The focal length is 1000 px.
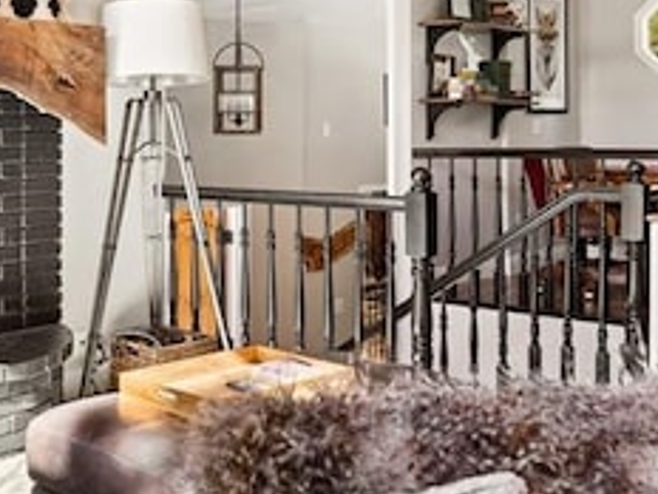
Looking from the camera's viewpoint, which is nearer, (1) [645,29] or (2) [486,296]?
(2) [486,296]

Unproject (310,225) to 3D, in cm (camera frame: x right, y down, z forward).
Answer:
(-14, -15, 685)

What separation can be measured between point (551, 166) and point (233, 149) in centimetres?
214

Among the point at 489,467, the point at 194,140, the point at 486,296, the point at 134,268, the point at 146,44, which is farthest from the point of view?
the point at 194,140

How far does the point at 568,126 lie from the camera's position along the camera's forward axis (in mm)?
7796

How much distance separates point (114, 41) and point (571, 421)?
315cm

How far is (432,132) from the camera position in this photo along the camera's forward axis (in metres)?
6.37

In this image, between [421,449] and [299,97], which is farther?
[299,97]

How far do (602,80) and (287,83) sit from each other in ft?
7.69

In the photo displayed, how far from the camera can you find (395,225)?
5791 mm

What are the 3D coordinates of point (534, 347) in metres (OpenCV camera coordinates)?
(0.70, 0.34, 3.83)

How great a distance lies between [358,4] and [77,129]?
12.0 feet

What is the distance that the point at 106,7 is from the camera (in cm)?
392

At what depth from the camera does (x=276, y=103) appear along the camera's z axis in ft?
24.1

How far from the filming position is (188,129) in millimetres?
6944

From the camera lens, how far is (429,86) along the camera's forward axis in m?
6.25

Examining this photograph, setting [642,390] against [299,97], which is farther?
[299,97]

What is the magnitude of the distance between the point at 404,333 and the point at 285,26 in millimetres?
2781

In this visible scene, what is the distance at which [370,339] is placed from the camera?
6688mm

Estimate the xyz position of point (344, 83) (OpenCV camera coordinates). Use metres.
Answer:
(0.11, -1.21, 7.43)

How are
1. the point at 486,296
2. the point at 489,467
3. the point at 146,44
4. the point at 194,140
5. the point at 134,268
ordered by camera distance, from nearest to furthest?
the point at 489,467, the point at 146,44, the point at 134,268, the point at 486,296, the point at 194,140

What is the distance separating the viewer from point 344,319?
715cm

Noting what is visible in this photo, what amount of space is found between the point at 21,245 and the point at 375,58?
4.06m
